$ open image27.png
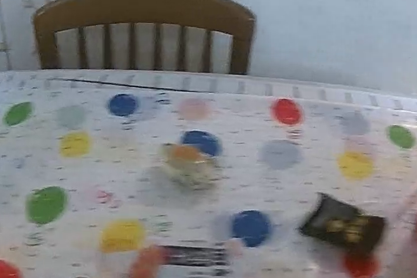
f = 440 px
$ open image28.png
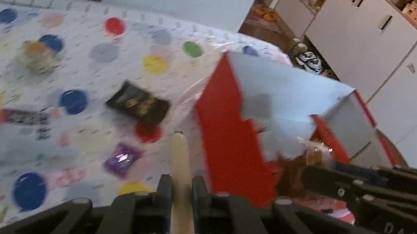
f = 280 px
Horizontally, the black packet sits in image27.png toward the right.
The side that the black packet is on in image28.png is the left.
